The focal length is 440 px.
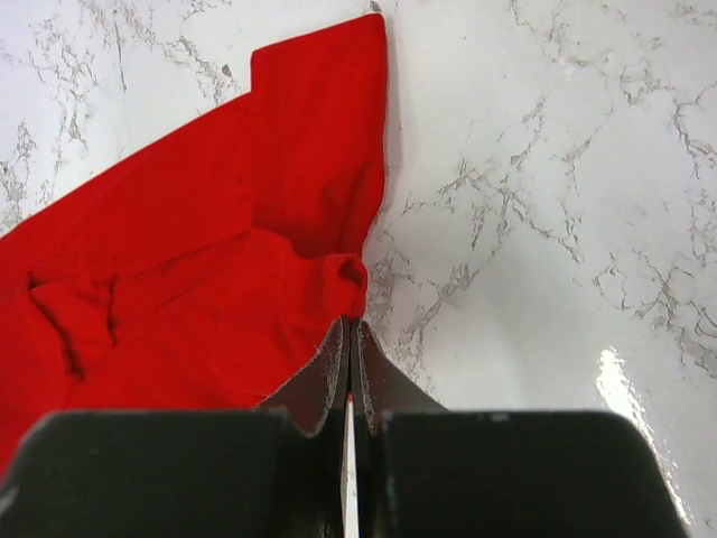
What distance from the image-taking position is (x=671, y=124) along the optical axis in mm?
213

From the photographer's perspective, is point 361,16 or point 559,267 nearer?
point 559,267

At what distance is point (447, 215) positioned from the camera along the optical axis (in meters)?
0.25

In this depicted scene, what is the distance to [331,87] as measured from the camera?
0.915 feet

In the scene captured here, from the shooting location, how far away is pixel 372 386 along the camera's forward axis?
8.9 cm

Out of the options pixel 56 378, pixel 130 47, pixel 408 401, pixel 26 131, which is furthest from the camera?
pixel 26 131

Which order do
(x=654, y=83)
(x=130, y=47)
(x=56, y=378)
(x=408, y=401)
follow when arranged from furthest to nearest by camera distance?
(x=130, y=47) → (x=56, y=378) → (x=654, y=83) → (x=408, y=401)

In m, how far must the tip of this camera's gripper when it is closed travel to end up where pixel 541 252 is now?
0.13

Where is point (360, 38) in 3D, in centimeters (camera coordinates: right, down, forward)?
(0.2, -14.8, 27.8)

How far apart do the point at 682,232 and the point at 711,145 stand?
0.04 meters

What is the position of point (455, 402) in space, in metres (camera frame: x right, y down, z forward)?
(0.053, 0.071, 0.234)

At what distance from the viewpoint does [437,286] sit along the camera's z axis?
24.8 cm

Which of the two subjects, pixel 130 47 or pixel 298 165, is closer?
pixel 298 165

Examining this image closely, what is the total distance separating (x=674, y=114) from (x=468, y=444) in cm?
25.0

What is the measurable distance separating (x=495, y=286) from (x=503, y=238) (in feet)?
0.09

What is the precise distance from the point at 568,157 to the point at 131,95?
0.37 m

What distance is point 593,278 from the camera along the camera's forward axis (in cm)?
21.6

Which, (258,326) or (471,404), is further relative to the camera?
(258,326)

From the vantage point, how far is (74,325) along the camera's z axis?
339mm

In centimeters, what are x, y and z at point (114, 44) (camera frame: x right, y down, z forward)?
(-23.3, -21.8, 41.8)

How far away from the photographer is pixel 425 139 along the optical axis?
0.873ft

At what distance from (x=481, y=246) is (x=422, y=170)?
0.06 m

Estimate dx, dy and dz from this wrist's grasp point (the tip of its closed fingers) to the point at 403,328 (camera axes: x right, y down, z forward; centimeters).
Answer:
(2.9, 1.3, 10.4)

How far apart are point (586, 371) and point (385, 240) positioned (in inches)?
5.04

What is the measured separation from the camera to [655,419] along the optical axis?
0.20 meters

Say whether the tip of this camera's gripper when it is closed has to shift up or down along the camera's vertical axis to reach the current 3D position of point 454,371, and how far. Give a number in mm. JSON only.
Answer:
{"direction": "down", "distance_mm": 34}

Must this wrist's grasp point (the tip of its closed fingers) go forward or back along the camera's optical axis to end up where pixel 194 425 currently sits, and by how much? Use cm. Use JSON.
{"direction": "back", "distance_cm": 11.6}
